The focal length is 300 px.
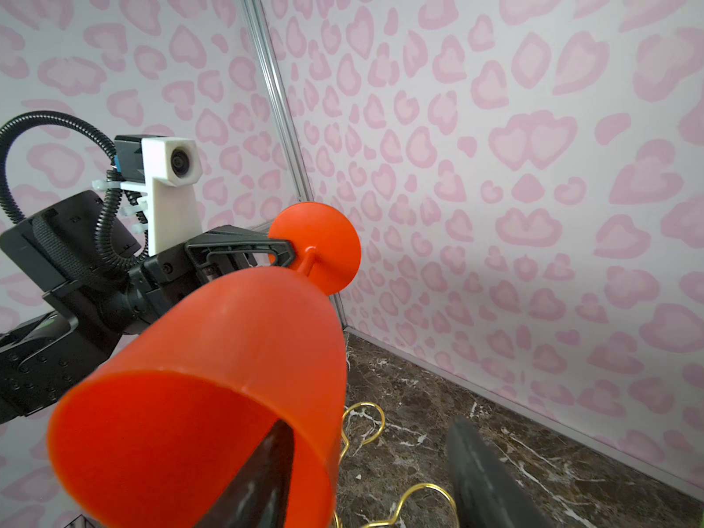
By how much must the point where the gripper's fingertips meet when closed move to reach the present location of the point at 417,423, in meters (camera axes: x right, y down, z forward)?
(0.140, 0.274, 0.540)

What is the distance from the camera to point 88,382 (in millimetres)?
77

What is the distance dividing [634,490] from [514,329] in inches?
10.91

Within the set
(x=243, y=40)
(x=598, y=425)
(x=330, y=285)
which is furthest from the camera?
(x=243, y=40)

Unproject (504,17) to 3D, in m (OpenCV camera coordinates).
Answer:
(0.212, -0.320, 0.399)

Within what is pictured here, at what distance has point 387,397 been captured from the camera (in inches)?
28.06

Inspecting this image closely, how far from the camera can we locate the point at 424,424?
627mm

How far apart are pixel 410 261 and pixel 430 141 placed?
260 mm

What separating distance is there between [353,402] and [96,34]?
875 mm

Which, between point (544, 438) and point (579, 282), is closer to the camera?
point (579, 282)

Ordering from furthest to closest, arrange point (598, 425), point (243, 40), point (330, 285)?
point (243, 40) → point (598, 425) → point (330, 285)

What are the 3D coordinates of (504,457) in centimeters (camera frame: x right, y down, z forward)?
(28.2, 33.4, 52.7)

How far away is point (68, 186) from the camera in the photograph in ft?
1.911

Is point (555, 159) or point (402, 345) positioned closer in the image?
point (555, 159)

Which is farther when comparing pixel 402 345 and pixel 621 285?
pixel 402 345

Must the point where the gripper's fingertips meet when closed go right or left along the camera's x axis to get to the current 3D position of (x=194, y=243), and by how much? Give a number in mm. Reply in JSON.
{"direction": "left", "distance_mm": 122}

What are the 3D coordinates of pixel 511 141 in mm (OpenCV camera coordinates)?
(252, -180, 449)

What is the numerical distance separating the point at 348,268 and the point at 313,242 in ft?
0.109

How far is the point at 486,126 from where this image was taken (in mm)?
470

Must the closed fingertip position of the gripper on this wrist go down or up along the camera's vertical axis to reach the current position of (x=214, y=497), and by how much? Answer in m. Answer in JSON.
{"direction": "down", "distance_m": 0.035}

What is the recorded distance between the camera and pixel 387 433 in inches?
24.84

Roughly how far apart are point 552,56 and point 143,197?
1.629 ft

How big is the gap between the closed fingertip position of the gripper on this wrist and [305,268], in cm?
13.7

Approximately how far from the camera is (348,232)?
8.78 inches

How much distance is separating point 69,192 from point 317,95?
529 mm

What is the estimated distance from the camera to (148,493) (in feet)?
0.348

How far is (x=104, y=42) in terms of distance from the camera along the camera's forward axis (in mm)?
587
